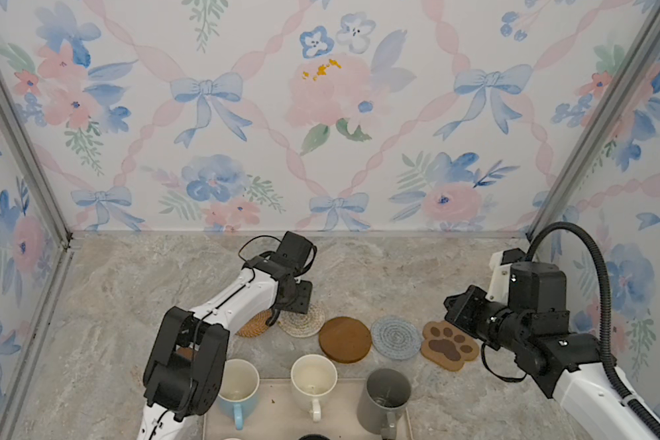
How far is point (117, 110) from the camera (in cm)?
100.6
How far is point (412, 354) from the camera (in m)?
1.02
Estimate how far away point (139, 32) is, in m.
0.90
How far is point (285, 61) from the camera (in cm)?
93.4
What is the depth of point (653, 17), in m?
0.85
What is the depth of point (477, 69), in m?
0.95
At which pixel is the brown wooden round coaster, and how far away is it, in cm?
(344, 339), 104.2 cm
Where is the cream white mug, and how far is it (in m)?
(313, 376), 0.928 m
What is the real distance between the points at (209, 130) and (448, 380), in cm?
70.8
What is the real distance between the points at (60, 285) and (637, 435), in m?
1.09
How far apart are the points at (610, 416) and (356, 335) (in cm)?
56.7
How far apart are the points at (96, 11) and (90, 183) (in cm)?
39.4
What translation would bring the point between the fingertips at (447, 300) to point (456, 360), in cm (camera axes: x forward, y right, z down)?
16.3, 7.6, 12.7
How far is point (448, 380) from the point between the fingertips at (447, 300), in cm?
22.4
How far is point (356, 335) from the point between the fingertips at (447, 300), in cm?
25.0
